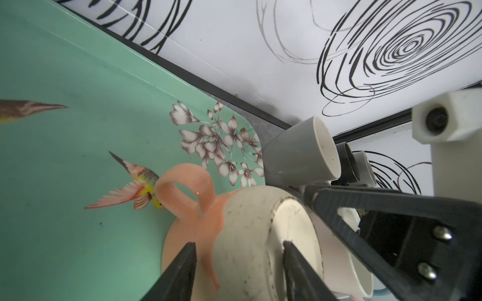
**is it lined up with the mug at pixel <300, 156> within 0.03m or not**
no

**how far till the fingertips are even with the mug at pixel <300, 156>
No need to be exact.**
0.12m

